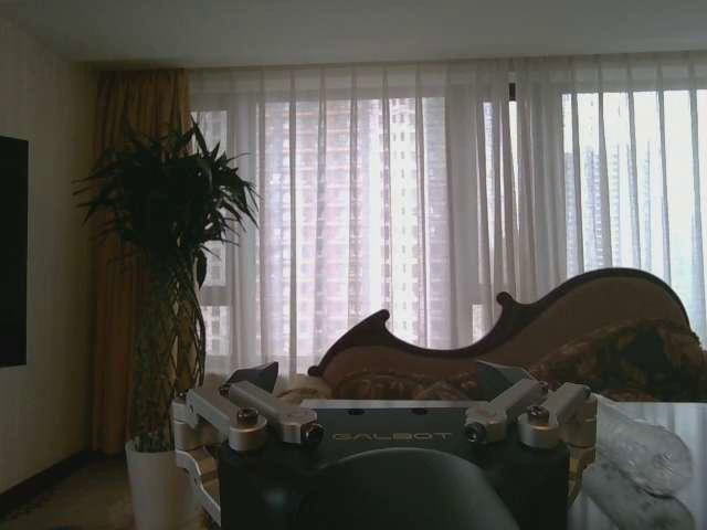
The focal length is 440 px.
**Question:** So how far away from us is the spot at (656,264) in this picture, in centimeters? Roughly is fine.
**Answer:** 253 centimeters

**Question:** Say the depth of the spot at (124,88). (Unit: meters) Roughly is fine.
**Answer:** 2.55 meters

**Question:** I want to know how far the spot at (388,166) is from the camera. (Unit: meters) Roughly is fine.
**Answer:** 2.62 meters

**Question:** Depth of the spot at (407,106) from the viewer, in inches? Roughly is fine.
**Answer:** 104 inches

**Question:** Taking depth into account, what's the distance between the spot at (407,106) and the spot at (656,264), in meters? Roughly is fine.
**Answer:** 1.75 meters

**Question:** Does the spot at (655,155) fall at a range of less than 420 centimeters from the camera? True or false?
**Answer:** True

